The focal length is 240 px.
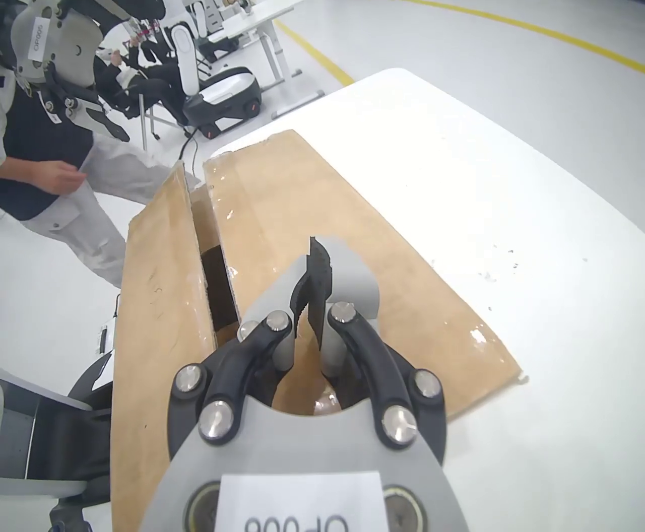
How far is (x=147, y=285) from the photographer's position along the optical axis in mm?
204

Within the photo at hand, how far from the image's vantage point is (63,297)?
160.2cm

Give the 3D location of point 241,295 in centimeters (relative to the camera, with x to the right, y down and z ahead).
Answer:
(-4.8, 2.6, 16.2)

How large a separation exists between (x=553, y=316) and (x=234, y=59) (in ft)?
13.824

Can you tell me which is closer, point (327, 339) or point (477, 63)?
point (327, 339)

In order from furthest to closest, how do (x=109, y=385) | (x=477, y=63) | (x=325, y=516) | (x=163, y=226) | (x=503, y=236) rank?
(x=477, y=63), (x=109, y=385), (x=503, y=236), (x=163, y=226), (x=325, y=516)

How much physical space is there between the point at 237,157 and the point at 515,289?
0.346m

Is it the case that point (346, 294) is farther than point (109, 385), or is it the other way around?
point (109, 385)

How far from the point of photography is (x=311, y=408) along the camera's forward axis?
12.0 cm

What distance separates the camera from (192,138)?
7.217ft

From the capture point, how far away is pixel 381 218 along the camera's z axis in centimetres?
17.3

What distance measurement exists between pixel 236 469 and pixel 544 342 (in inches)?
12.10

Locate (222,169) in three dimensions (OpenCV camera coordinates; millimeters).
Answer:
(-97, -96, 262)

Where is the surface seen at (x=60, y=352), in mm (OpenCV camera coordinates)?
(-1485, 565, 1337)

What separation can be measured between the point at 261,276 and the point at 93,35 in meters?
0.267

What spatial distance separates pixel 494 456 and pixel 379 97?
66.8cm

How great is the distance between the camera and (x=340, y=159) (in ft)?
1.602

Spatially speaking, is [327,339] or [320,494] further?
[327,339]

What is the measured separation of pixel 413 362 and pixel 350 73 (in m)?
2.403

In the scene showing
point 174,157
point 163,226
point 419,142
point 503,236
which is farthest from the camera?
point 174,157

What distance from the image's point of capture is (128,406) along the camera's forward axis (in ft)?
0.502

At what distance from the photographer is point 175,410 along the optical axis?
6.2 centimetres

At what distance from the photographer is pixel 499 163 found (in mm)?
350
